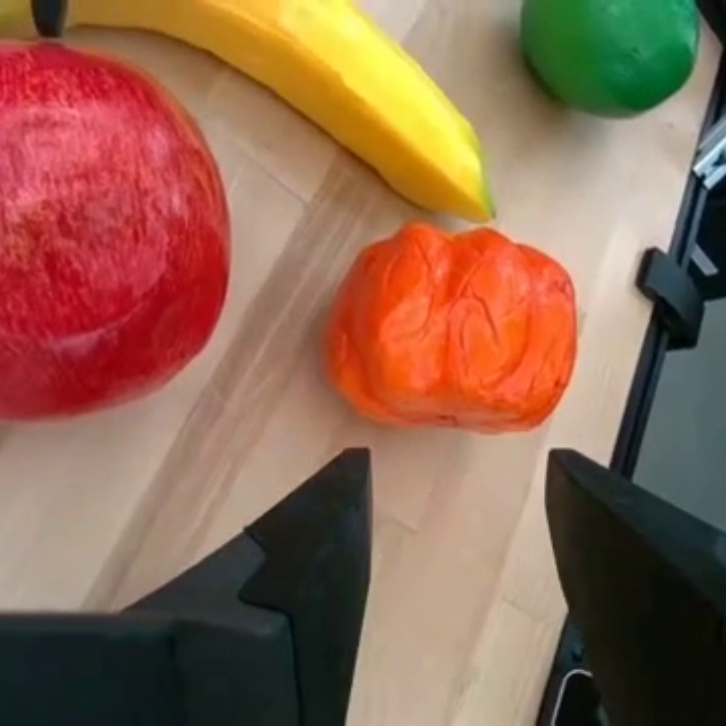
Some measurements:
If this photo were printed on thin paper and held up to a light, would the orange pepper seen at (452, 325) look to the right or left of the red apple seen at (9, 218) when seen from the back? left
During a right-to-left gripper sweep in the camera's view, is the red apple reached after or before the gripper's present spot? after
